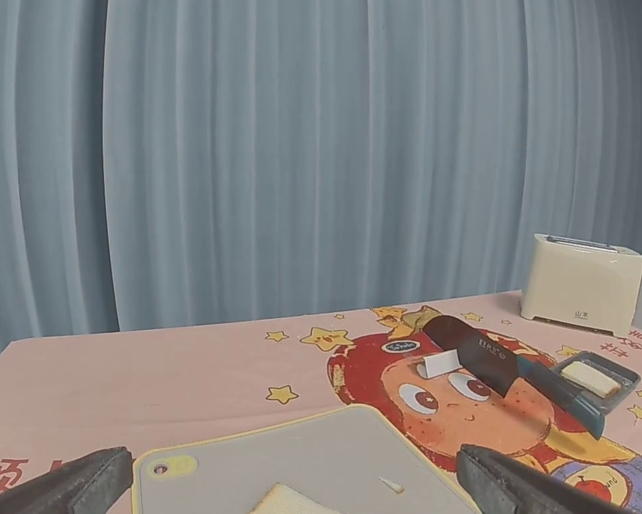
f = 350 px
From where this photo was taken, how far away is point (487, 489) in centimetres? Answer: 7
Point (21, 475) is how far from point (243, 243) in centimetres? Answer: 88
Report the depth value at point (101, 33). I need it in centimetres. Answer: 78
